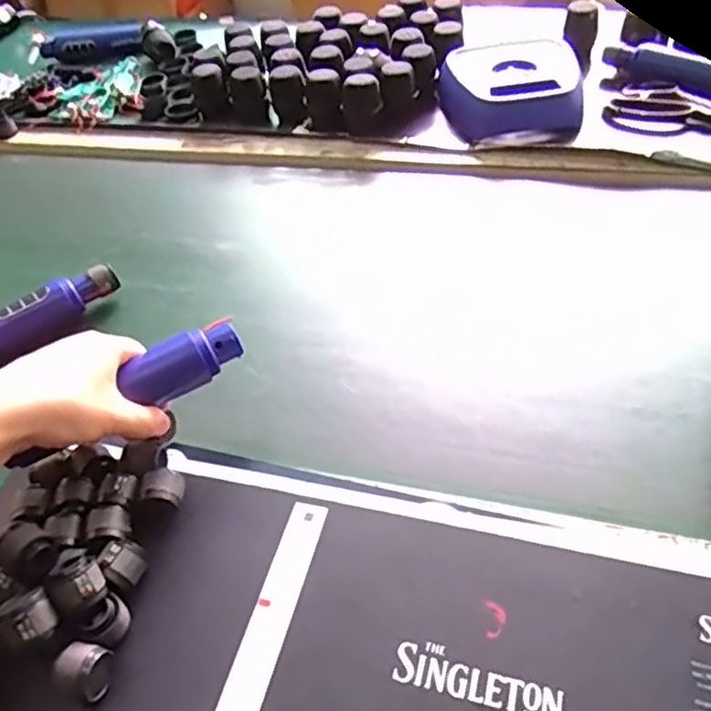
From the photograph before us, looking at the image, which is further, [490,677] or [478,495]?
[478,495]

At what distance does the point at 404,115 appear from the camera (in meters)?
0.80

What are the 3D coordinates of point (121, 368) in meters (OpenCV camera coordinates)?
(-0.160, 0.009, 0.448)

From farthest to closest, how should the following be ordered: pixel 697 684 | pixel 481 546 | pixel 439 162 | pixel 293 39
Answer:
1. pixel 293 39
2. pixel 439 162
3. pixel 481 546
4. pixel 697 684

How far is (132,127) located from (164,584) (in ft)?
2.15

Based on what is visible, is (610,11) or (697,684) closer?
(697,684)

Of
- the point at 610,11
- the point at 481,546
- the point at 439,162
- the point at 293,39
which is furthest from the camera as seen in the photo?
the point at 293,39

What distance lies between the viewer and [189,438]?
1.662ft

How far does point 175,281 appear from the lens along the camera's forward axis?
2.129ft

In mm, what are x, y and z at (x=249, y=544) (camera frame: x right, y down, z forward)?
(-69, 124, 431)

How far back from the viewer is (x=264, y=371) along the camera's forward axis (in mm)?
549

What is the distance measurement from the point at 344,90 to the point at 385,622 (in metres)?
0.60

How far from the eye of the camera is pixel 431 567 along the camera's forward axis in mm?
411

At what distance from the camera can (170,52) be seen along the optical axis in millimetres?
983

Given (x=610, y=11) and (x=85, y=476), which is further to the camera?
(x=610, y=11)

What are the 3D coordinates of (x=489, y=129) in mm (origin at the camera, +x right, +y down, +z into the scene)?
(152, -256, 747)

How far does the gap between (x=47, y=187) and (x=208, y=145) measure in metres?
0.25

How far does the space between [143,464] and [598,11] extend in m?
0.77

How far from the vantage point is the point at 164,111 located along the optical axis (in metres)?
0.88

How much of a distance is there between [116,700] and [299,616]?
112 millimetres

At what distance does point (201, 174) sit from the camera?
783 millimetres

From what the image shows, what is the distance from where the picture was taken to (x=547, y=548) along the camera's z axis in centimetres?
41.0

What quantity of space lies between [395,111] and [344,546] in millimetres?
552
